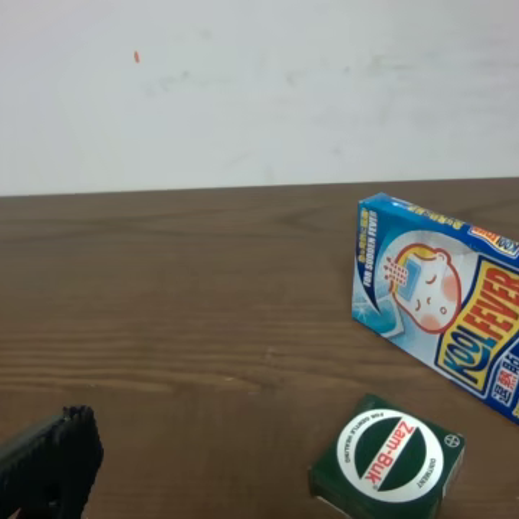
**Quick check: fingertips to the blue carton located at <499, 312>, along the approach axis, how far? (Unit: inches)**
6.4 inches.

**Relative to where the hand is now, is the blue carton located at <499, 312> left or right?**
Right.

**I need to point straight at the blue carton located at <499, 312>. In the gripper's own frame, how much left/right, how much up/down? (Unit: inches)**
4.4 inches to the right, then 3.0 inches down.

